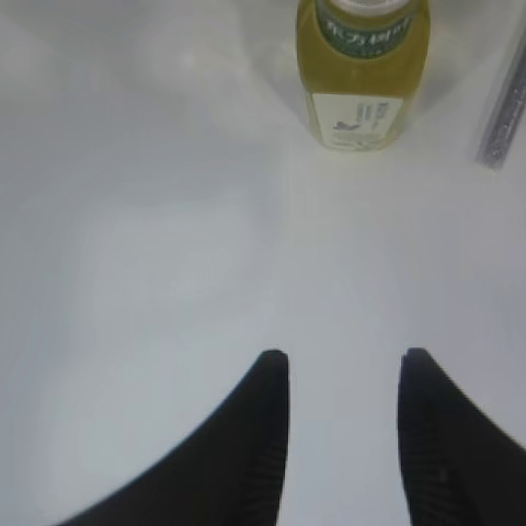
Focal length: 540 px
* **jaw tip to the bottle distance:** 15.0 centimeters
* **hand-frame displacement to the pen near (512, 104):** 11.8 centimeters to the right, 3.0 centimeters up, 27.9 centimeters forward
